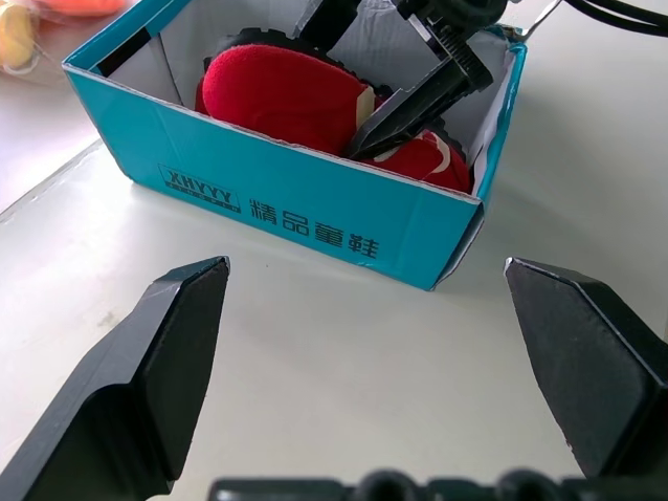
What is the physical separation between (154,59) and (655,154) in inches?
14.28

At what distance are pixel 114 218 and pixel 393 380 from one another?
0.20 meters

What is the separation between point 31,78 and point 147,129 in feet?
0.62

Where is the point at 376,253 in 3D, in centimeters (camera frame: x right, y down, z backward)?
(2.3, 0.1, -22.9)

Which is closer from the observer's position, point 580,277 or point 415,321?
point 580,277

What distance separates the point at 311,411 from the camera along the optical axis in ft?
0.68

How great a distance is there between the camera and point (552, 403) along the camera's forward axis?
0.08 meters

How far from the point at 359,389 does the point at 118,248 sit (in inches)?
6.54

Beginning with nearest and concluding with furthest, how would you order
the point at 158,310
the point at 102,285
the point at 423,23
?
the point at 158,310 < the point at 423,23 < the point at 102,285

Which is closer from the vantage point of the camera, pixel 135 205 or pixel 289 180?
pixel 289 180

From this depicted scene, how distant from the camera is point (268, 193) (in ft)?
0.72

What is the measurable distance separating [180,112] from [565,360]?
185 millimetres

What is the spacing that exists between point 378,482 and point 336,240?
0.19m

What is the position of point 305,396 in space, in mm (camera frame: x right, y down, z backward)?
(-15, 75, -210)

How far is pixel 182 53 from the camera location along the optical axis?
0.28 meters

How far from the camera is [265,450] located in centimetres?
19.6

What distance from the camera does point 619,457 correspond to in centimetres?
6.5

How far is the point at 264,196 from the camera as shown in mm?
225

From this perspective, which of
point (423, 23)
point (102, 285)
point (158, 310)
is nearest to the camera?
point (158, 310)

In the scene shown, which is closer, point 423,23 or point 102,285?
point 423,23

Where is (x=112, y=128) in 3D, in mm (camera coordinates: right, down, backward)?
(-123, -68, -228)

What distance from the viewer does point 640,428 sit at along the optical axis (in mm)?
61

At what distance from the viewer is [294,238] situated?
0.25m
